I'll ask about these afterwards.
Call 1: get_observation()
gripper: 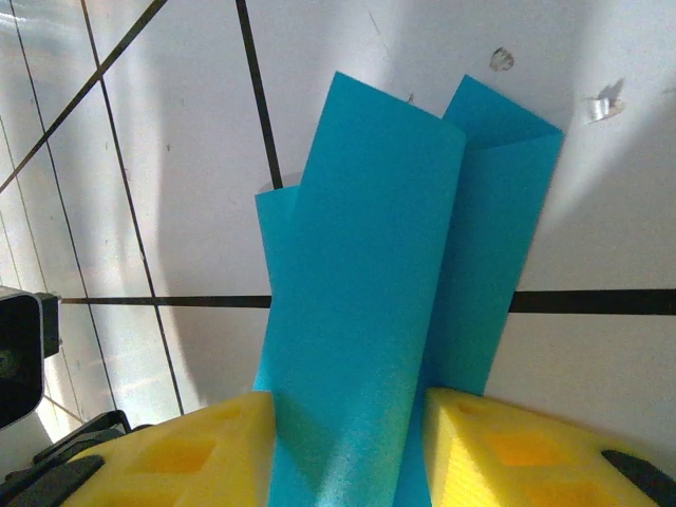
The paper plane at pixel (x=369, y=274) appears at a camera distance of 7.5 centimeters.
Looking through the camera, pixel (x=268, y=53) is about 10.5 centimeters away.
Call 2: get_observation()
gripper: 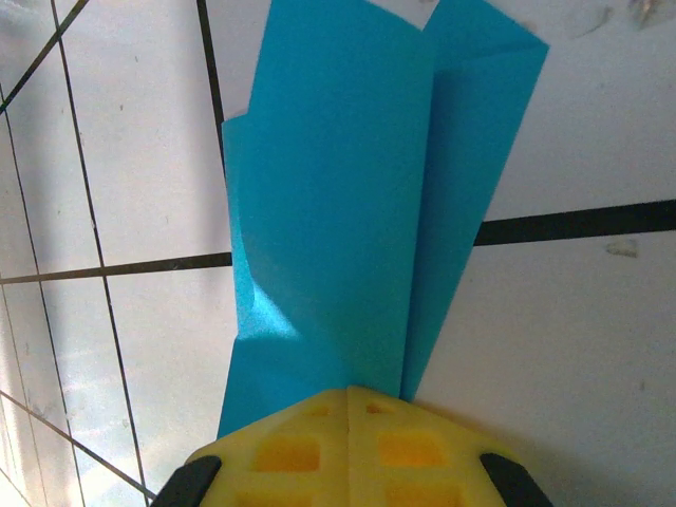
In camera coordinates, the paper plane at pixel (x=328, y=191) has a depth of 8.4 centimeters.
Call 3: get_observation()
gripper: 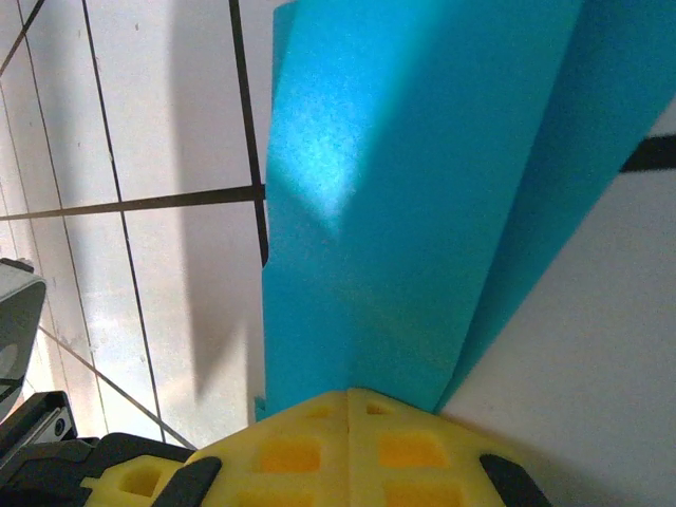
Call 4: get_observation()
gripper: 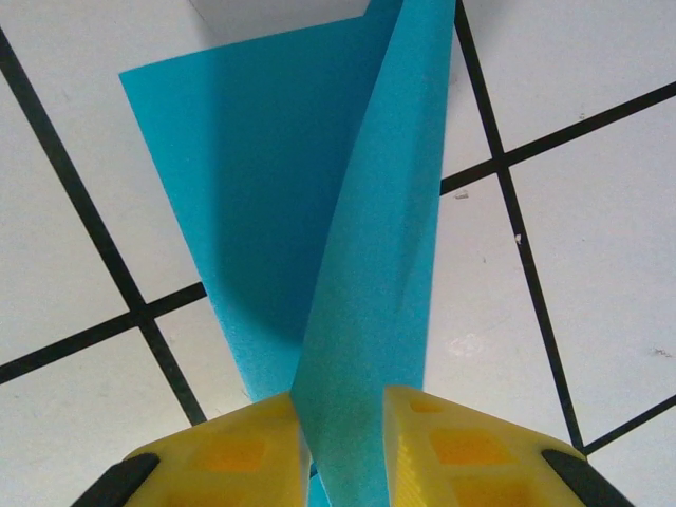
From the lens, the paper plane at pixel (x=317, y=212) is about 9.9 centimeters away.
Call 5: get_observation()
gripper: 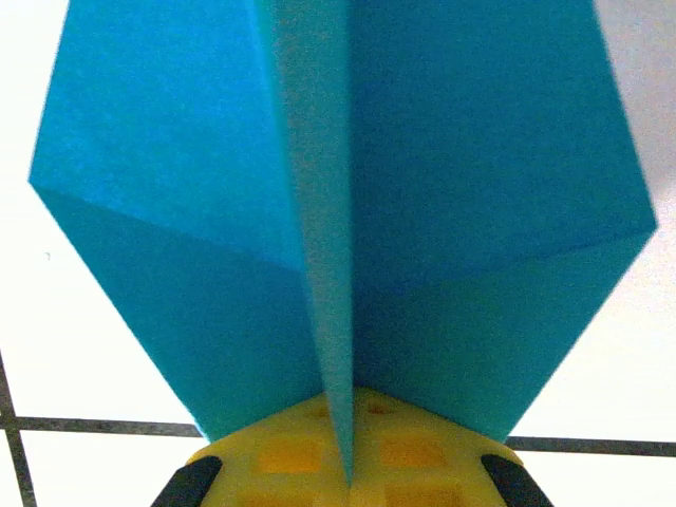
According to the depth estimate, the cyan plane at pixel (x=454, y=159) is 5.0 centimeters from the camera.
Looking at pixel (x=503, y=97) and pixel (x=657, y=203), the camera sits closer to pixel (x=503, y=97).
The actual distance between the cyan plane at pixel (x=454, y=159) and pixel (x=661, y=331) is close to 7.2 centimeters.
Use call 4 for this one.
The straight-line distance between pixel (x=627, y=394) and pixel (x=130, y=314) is 15.4 centimeters.
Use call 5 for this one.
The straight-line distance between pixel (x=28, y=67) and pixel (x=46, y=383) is 7.1 centimeters.
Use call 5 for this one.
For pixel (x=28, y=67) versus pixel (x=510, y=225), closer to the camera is pixel (x=510, y=225).
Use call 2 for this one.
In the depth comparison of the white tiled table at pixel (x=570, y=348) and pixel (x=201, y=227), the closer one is the white tiled table at pixel (x=570, y=348).
